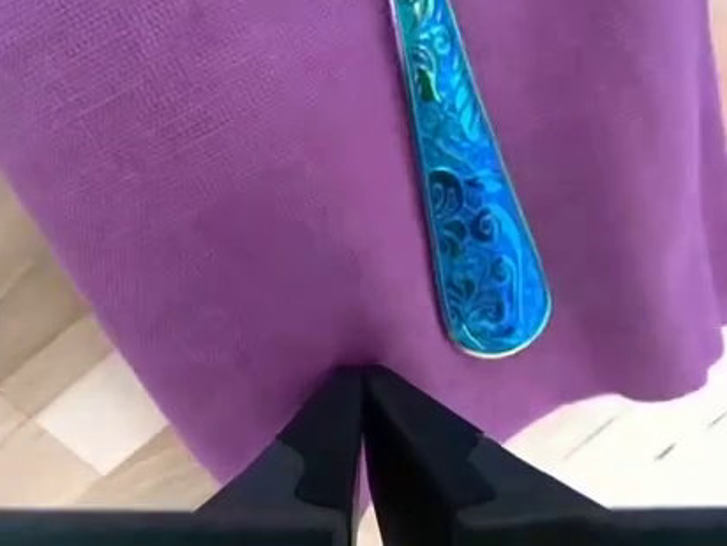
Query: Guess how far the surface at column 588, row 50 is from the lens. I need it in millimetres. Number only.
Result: 101
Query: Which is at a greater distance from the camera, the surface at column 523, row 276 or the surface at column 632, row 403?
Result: surface at column 632, row 403
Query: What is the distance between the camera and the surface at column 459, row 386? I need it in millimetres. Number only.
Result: 118
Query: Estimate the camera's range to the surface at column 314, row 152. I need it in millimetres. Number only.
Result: 95
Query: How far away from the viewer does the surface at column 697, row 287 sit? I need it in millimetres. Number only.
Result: 124
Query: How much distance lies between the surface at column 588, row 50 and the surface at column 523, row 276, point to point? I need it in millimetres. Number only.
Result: 40
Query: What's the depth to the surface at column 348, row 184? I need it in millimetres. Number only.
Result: 98
